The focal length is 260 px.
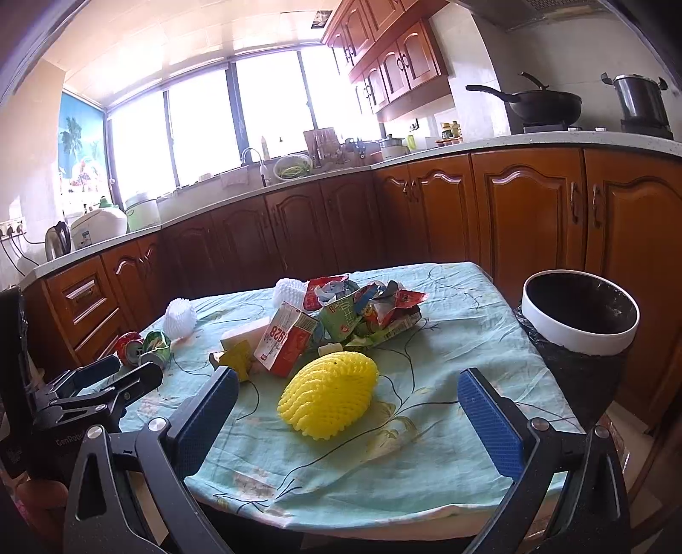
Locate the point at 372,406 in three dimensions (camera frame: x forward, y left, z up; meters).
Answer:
(0.242, -0.026, -0.113)

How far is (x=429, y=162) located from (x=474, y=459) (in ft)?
3.83

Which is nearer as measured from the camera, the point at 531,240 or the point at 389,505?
the point at 389,505

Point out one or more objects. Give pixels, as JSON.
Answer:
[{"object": "trash bin", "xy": [579, 333]}, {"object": "yellow foam net", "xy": [328, 401]}]

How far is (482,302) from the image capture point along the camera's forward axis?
0.37 m

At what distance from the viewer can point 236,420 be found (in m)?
0.25

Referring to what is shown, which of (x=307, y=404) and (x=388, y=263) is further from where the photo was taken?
(x=388, y=263)

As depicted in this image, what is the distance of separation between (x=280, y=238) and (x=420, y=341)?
1.42 m

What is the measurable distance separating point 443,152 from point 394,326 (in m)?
0.92

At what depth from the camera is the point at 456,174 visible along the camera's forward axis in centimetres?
90.9

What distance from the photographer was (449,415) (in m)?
0.21

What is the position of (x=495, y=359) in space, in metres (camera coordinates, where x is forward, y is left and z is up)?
(0.249, -0.165, -0.074)

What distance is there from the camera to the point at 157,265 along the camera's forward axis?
119.4 cm

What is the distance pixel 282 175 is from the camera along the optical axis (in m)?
1.83

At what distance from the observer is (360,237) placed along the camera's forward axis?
5.702 ft

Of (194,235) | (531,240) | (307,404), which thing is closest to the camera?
(307,404)

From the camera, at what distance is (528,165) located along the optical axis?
57.7 cm

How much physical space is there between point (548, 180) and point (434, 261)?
31.33 inches
